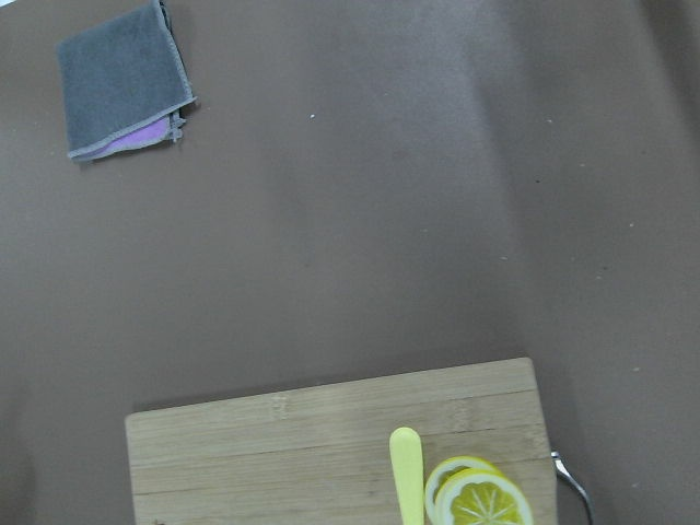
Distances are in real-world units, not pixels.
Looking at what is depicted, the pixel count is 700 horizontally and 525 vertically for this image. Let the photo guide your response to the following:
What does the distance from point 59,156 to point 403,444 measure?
1.361 ft

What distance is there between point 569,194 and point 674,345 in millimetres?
120

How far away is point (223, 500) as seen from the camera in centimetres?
39.2

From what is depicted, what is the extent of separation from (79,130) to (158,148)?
0.082 meters

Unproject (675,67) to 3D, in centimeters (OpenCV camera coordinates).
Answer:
(22.2, -13.3, 34.4)

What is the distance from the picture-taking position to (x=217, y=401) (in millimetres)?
404

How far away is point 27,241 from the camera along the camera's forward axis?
490mm

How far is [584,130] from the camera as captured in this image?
0.357 m

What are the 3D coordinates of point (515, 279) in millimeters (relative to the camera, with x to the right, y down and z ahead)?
(118, 13, 362)

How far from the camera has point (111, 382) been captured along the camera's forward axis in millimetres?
451

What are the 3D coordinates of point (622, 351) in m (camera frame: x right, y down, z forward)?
(0.182, 0.061, 0.339)

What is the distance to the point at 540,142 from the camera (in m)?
0.365

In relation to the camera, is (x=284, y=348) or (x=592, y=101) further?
(x=284, y=348)

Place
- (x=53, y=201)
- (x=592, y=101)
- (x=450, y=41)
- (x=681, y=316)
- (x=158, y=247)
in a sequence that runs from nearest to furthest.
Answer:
(x=681, y=316), (x=592, y=101), (x=450, y=41), (x=158, y=247), (x=53, y=201)

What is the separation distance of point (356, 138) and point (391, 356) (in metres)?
0.174

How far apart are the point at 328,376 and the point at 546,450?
0.532 ft

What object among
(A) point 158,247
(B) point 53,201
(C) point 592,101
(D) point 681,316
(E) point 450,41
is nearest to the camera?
(D) point 681,316

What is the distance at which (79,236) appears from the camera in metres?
0.474

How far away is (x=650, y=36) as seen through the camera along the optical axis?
350 millimetres

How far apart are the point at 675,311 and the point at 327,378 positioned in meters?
0.247

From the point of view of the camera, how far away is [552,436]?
346 mm

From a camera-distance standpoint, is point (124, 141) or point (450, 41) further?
point (124, 141)

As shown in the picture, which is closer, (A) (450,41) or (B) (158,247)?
(A) (450,41)
